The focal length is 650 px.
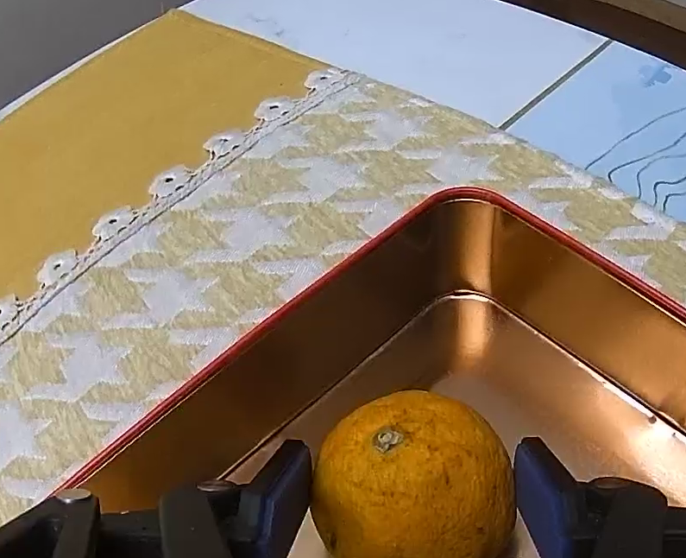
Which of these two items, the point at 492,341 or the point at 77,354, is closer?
the point at 492,341

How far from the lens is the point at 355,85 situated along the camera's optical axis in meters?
0.344

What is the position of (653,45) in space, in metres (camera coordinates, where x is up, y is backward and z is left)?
(0.692, -1.640, -0.887)

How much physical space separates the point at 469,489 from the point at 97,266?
0.209m

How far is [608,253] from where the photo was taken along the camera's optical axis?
24.9 centimetres

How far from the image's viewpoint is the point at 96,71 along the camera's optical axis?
40.2 cm

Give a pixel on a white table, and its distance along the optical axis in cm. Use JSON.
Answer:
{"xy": [419, 25], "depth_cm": 38.7}

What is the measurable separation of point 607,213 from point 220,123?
0.203m

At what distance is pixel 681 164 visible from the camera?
0.282m

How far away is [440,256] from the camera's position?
8.24 inches

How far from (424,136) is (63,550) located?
0.266 m

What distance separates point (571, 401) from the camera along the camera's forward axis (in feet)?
0.669

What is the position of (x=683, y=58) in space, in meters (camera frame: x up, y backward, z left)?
(0.642, -1.582, -0.954)

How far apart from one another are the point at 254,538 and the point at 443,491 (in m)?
0.051

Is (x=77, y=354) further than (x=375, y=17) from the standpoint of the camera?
No

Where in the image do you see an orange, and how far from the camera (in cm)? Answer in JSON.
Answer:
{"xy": [415, 493], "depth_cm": 13.7}

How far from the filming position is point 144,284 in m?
0.271

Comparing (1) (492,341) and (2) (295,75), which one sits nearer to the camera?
(1) (492,341)

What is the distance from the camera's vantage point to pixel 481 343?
224 millimetres
